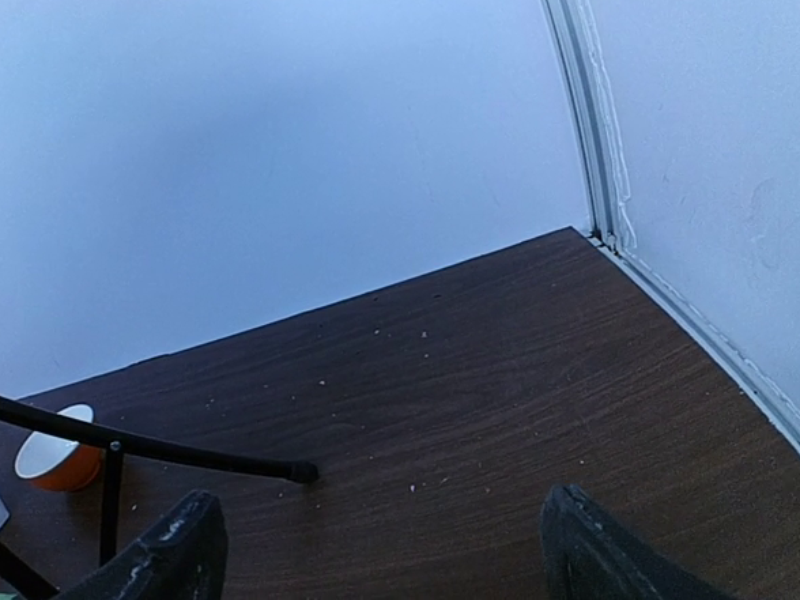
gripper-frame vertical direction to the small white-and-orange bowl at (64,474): Down
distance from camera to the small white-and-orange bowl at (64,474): 358 mm
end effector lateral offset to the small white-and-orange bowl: Left 312 mm
